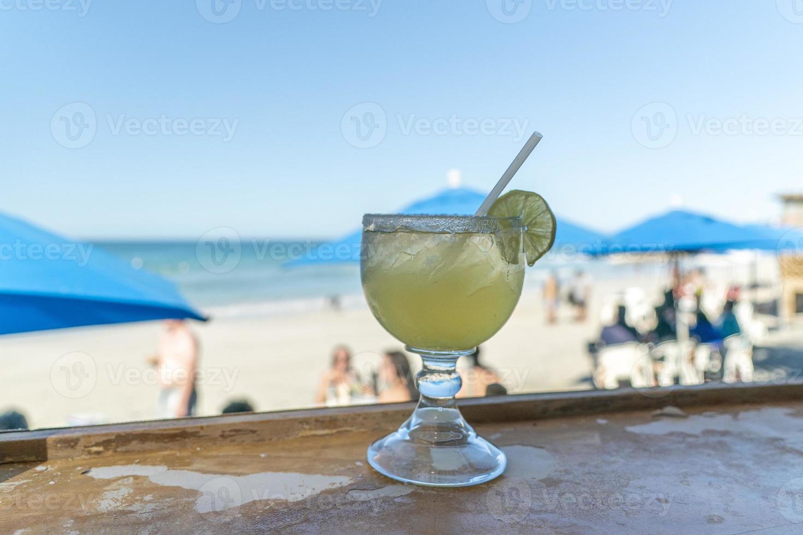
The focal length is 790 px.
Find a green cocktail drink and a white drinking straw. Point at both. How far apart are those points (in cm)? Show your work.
Green cocktail drink: pixel (447, 321), depth ≈ 52.0 cm
White drinking straw: pixel (509, 173), depth ≈ 52.1 cm
Offset across the image ≈ 10.5 cm
Depth offset = 52.1 - 52.0 = 0.1 cm
Straight-line distance = √(offset across the image² + depth offset²) = √(10.5² + 0.1²) = 10.5 cm
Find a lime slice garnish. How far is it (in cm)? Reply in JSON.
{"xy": [530, 220], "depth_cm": 54.3}
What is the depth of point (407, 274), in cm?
52.0
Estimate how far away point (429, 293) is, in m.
0.52
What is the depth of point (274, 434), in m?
0.54
